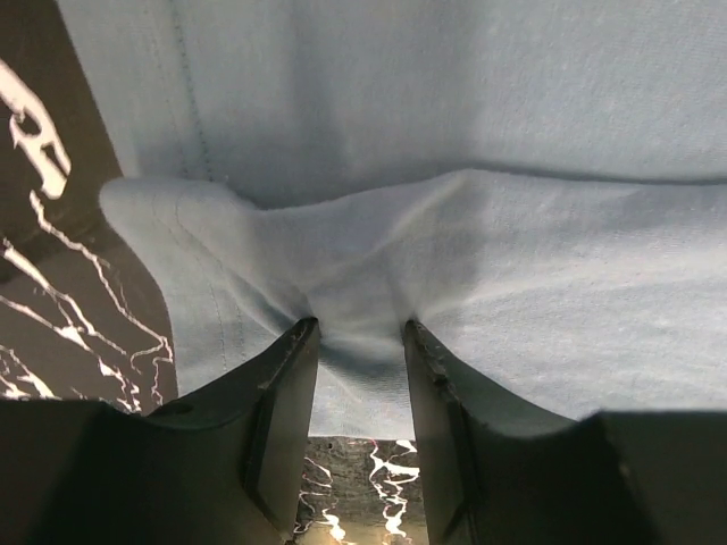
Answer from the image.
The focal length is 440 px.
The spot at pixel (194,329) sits 154 millimetres from the camera.
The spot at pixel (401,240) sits 127 millimetres from the camera.
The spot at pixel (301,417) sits 121 millimetres from the camera.
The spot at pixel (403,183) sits 120 millimetres from the camera.
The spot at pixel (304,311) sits 144 millimetres from the camera.
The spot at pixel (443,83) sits 104 millimetres from the camera.
